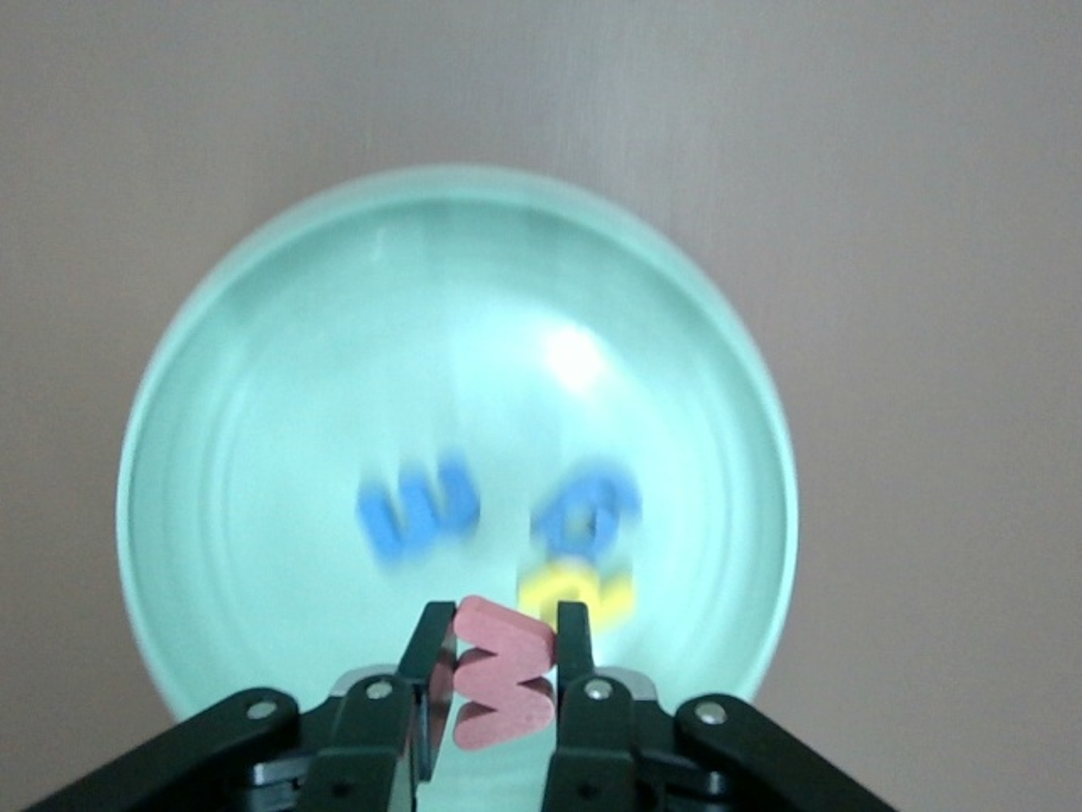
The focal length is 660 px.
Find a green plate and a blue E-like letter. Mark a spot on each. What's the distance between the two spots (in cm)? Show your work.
Green plate: pixel (220, 422), depth ~ 20.6 cm
Blue E-like letter: pixel (416, 508), depth ~ 20.7 cm
Difference across the image ~ 6.7 cm
Depth difference = 20.7 - 20.6 = 0.1 cm
Distance = sqrt(difference across the image**2 + depth difference**2) = sqrt(6.7**2 + 0.1**2) = 6.7 cm
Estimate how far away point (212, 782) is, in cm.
9.6
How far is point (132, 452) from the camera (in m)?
0.191
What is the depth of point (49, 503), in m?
0.220
